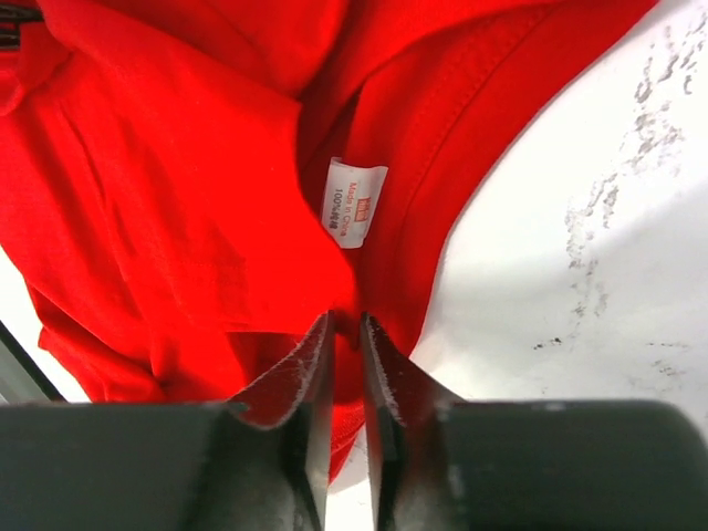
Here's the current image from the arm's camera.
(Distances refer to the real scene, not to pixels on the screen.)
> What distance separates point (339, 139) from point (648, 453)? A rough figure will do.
12 cm
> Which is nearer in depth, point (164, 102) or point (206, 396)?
Point (164, 102)
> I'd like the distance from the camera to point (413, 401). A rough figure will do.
8 cm
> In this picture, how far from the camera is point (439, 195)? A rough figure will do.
13 cm
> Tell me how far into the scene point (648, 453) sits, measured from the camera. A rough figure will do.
3 cm
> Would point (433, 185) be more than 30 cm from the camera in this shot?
No
